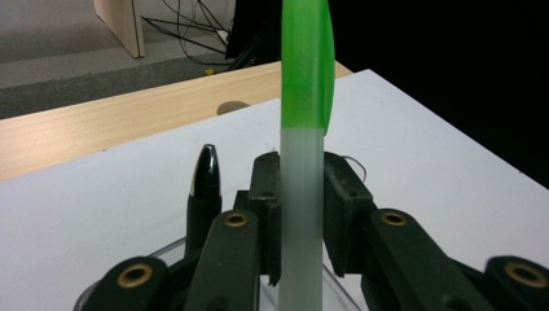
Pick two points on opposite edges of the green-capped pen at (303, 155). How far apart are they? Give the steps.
True size: about 1.3 cm
Endpoints: (282, 155), (323, 155)
Size in pixels = 323 - 282 = 41 px
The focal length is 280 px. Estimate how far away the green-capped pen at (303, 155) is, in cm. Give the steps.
Distance from the camera = focal length * true size / size in pixels = 280 * 1.3 / 41 = 8.9 cm
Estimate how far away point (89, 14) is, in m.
1.724
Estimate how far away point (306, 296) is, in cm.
8.7
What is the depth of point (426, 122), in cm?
38.7
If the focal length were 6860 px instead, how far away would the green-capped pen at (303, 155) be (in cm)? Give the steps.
Distance from the camera = focal length * true size / size in pixels = 6860 * 1.3 / 41 = 217.5 cm
